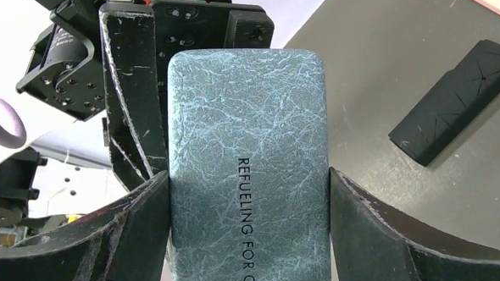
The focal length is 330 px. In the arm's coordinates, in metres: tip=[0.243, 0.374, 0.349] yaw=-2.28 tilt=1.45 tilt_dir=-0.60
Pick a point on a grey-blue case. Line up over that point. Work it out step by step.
Grey-blue case: pixel (251, 254)
Spot straight below the gripper: (251, 177)
Offset right in the picture ≈ 0.000 m
Offset up in the picture ≈ -0.033 m
Picture right, in the arm's axes = (cos(yaw), sin(yaw)) = (cos(-2.28), sin(-2.28)) = (-0.651, -0.759)
Picture up, in the arm's axes = (-sin(yaw), cos(yaw)) = (0.759, -0.651)
Move = offset right × picture right + offset up × picture up = 0.000 × (-0.651, -0.759) + (-0.033) × (0.759, -0.651) = (-0.025, 0.021) m
New position = tip + move = (0.243, 0.374) + (-0.025, 0.021) = (0.218, 0.395) m
Distance to move = √((-0.025)² + 0.021²) = 0.033 m
Lined up before the move (within 0.02 m)? 0.033 ≥ 0.02, so no
